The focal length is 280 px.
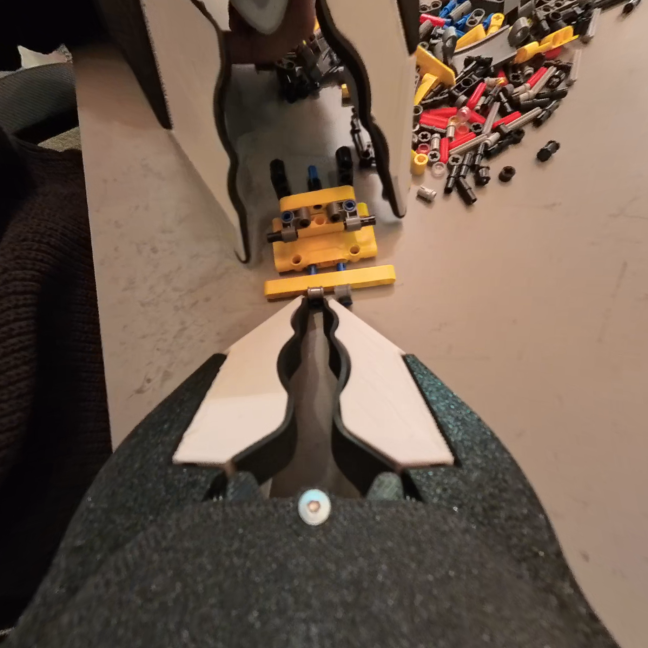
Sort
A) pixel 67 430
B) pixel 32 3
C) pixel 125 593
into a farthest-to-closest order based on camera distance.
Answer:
pixel 32 3
pixel 67 430
pixel 125 593

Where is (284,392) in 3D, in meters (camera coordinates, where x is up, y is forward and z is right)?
(-0.019, 0.080, -0.011)

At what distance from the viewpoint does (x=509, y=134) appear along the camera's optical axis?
16.6cm

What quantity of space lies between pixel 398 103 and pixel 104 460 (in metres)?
0.241

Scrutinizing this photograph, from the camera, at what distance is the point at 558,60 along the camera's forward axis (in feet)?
0.571

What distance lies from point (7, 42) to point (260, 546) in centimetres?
37.6

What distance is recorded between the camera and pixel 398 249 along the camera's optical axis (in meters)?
0.161

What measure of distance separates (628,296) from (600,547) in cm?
11.6

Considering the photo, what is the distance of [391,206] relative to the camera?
15.8cm

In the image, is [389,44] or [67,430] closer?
[389,44]

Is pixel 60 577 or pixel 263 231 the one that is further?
pixel 263 231

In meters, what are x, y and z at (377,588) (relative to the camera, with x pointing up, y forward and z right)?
(-0.040, 0.042, 0.008)

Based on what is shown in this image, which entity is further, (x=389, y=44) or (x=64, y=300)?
(x=64, y=300)

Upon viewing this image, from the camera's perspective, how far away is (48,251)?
0.552 ft

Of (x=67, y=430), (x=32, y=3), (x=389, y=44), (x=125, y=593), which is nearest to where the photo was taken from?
(x=125, y=593)

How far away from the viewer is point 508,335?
0.474 feet

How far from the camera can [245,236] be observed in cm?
15.1

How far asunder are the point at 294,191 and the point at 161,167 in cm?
9.5

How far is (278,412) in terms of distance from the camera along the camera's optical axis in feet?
0.245

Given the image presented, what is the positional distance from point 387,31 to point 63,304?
0.215m

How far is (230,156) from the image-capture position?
0.126m

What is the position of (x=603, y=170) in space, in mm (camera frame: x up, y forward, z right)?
(85, 160, 155)

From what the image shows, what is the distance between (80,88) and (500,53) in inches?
11.60
